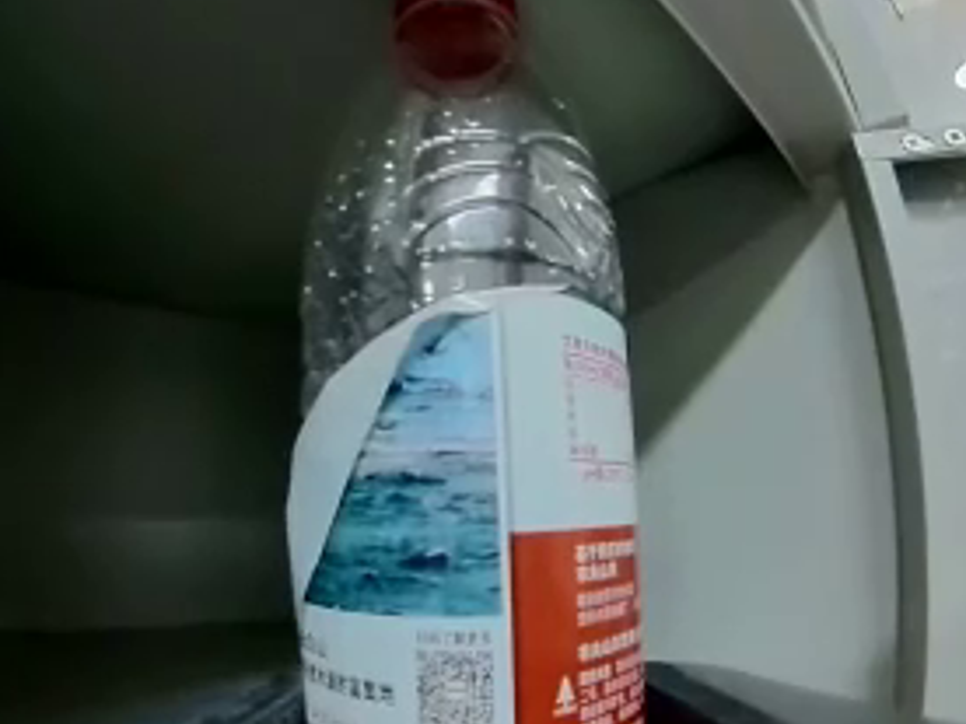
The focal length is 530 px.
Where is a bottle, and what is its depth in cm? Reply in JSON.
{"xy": [460, 498], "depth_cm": 6.8}
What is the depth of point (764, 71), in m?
0.117
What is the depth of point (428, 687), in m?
0.065
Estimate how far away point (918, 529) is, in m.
0.124
